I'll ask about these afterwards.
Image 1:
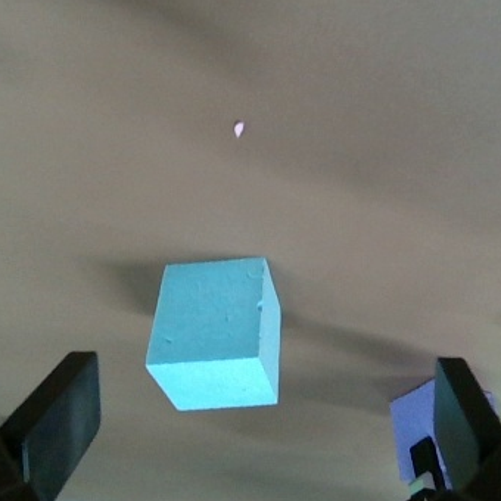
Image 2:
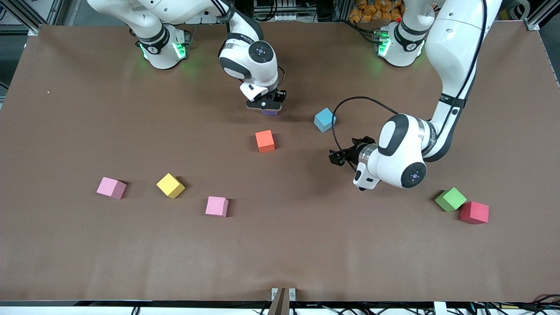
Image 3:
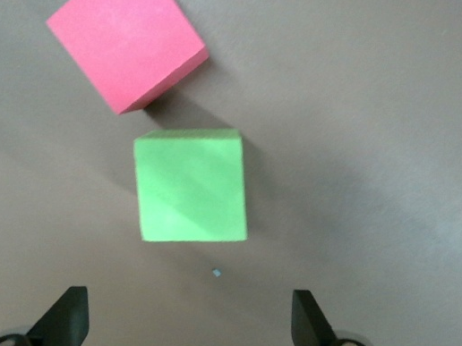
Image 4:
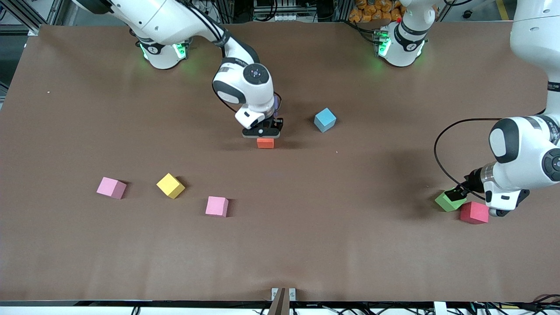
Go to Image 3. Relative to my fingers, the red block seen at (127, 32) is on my left.
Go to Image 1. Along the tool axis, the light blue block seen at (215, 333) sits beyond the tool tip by 127 mm.
